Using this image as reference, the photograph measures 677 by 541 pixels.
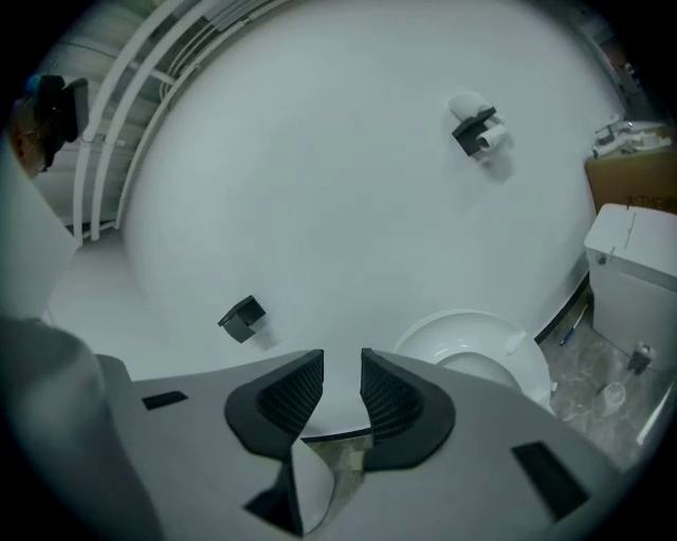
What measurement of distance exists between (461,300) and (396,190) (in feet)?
1.42

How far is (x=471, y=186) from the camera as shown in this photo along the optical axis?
1.259 feet

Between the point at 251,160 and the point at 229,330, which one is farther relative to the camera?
the point at 229,330

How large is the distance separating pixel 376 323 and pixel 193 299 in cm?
95.0

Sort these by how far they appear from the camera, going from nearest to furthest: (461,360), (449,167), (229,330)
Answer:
(461,360) < (449,167) < (229,330)

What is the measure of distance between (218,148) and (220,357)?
43.34 inches

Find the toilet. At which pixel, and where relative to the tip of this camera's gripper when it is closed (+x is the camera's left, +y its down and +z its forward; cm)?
[477,355], offset (-24.9, 9.4, 10.3)

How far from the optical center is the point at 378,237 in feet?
1.55

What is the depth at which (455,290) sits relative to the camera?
1.554ft

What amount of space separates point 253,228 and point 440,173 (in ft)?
2.14

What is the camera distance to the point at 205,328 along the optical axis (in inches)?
28.53

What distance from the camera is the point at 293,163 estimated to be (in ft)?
1.48

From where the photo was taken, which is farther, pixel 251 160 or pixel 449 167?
pixel 251 160

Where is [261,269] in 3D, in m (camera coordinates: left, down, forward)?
(0.295, -0.007, 0.566)

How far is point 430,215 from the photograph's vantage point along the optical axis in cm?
43.2

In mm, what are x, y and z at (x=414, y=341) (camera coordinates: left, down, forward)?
(-122, 116, 238)

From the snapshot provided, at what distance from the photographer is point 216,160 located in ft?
1.58

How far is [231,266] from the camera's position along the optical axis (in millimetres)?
587
